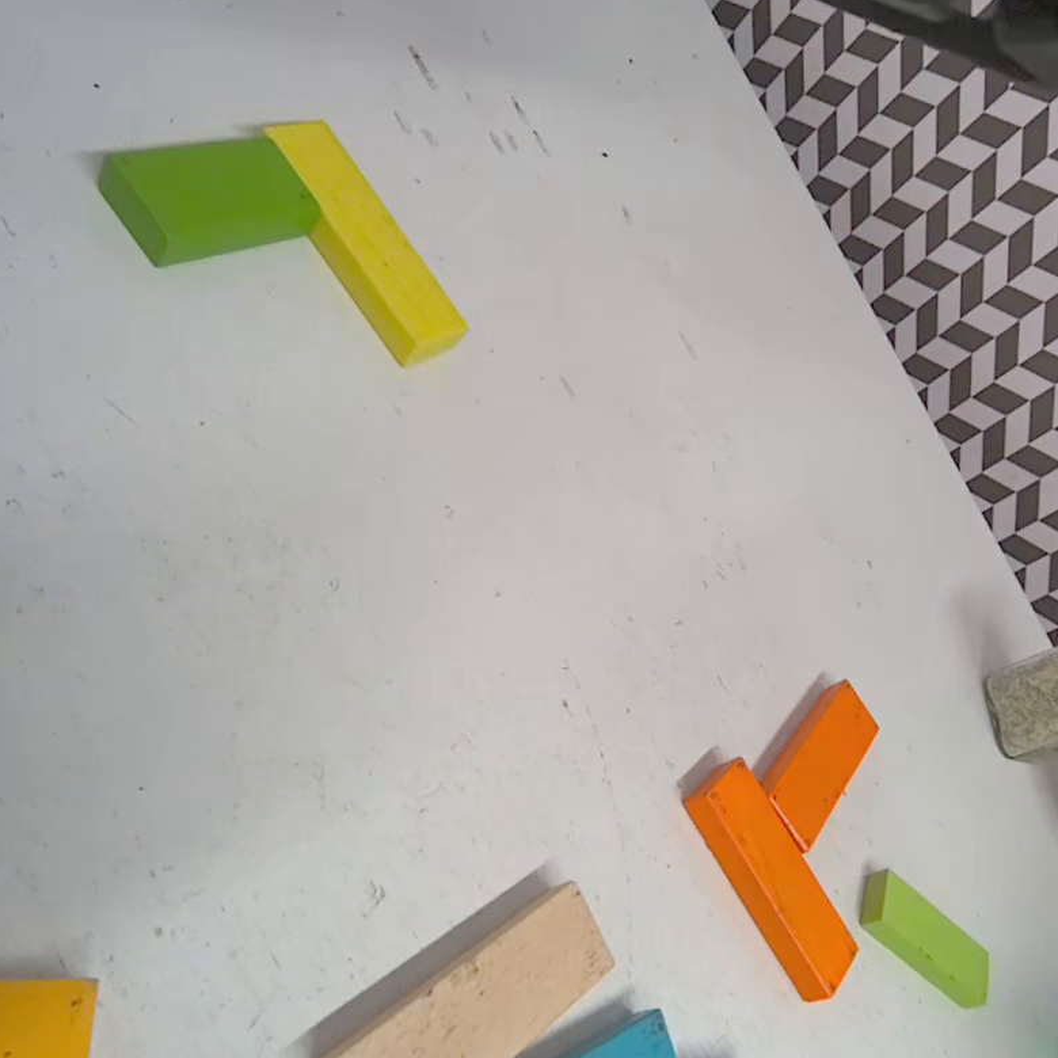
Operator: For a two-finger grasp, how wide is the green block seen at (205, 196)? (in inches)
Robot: About 1.5 in.
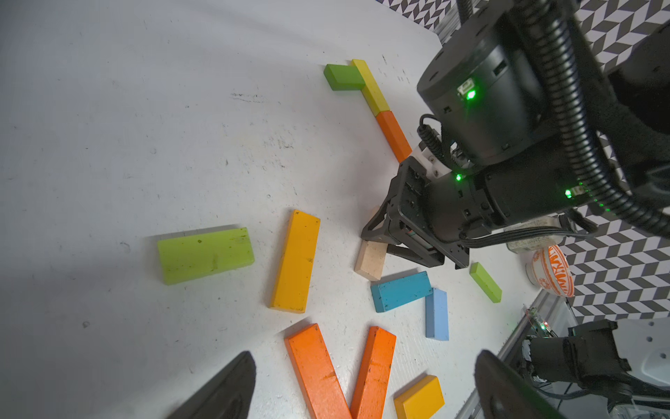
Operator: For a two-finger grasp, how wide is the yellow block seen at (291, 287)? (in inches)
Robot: About 1.2 in.
